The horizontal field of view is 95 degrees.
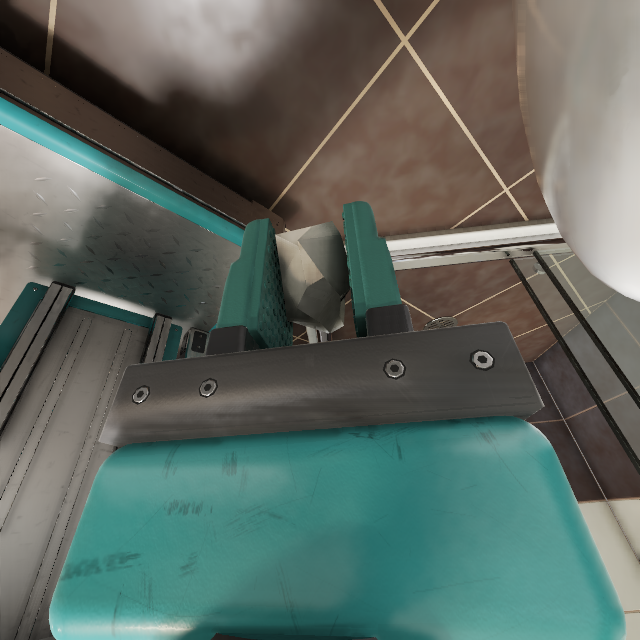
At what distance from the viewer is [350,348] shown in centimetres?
6.8

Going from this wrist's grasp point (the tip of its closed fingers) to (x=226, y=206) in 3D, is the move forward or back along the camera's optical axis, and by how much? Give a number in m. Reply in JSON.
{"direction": "forward", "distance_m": 0.279}

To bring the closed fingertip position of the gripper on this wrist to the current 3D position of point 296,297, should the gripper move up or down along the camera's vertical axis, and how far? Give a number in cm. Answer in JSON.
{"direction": "down", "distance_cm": 2.4}

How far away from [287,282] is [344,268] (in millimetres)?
24

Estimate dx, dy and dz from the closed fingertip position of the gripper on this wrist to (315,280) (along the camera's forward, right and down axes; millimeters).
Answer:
(-27, 1, 18)

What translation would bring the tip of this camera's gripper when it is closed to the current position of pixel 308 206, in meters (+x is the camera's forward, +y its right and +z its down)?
(0.402, -0.019, -0.174)

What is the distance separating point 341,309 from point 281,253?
3.4cm

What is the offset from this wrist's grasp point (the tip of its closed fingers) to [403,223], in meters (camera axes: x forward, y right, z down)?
(0.449, 0.167, -0.158)

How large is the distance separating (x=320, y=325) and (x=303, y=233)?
0.035m

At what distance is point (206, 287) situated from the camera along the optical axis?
0.480 meters

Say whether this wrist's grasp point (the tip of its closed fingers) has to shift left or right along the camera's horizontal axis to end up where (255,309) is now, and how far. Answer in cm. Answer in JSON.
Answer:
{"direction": "left", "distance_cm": 1.8}

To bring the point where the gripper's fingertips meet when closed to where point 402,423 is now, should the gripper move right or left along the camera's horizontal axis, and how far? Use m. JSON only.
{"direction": "right", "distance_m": 0.019}

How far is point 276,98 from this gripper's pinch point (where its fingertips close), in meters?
0.377

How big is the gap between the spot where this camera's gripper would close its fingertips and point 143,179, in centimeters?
31.5

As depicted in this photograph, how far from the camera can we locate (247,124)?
414mm

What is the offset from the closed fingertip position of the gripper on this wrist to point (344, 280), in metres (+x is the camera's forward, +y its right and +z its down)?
(-0.012, 0.012, 0.016)

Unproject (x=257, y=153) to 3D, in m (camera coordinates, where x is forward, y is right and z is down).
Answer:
(0.447, -0.095, -0.254)

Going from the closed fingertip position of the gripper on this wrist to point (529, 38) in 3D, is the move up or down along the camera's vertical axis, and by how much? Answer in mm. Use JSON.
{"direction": "up", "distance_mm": 54}

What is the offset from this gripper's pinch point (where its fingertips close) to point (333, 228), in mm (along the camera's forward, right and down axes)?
(-13, 7, -4)

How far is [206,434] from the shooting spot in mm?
64
